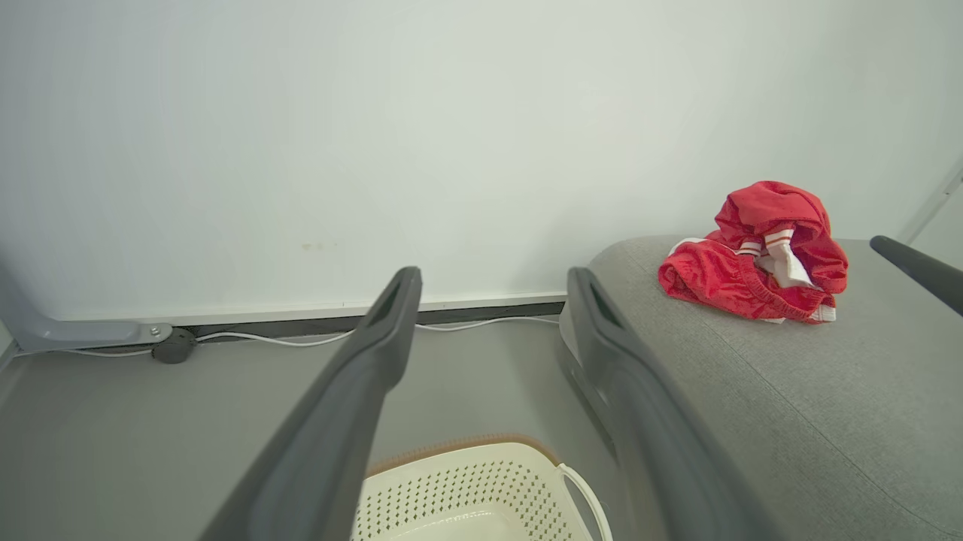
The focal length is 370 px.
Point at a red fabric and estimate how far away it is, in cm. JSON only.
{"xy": [710, 276], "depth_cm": 44.8}
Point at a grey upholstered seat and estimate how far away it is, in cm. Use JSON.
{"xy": [827, 400], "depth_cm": 35.4}
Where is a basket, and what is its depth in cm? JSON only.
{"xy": [483, 491], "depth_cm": 47.8}
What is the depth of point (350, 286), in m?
0.64
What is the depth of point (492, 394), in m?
0.64
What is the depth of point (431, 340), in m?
0.71
